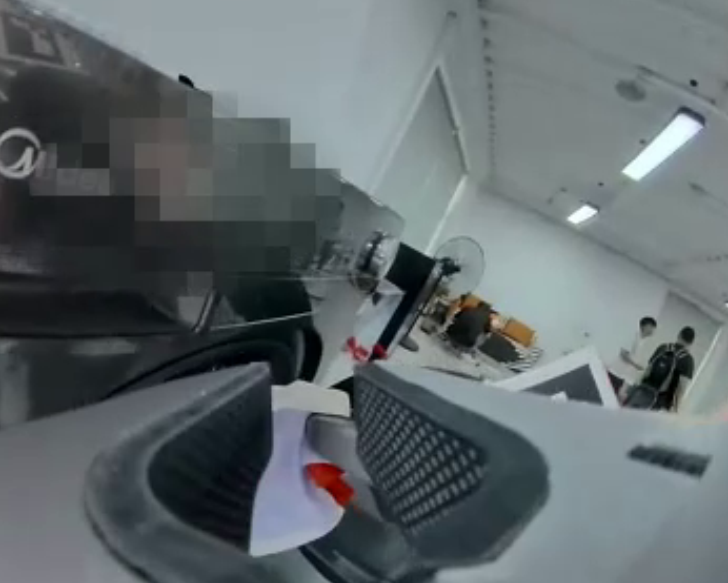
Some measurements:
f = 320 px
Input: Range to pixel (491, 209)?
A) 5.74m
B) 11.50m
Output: A) 5.74m
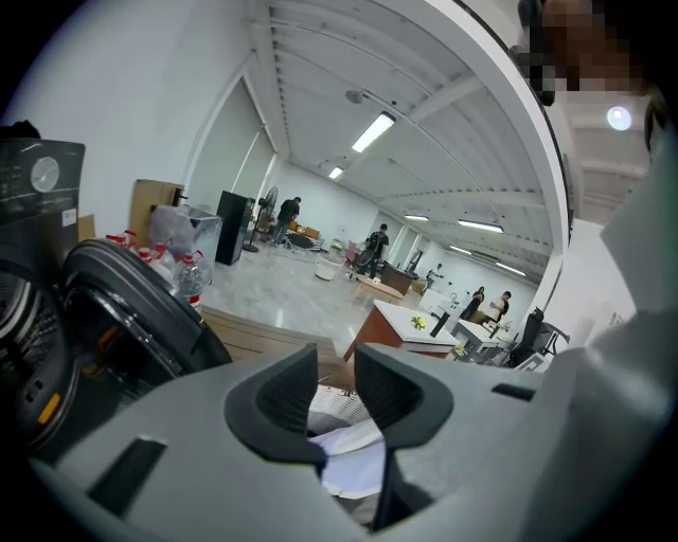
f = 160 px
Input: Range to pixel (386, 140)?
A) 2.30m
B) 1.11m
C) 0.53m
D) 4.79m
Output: A) 2.30m
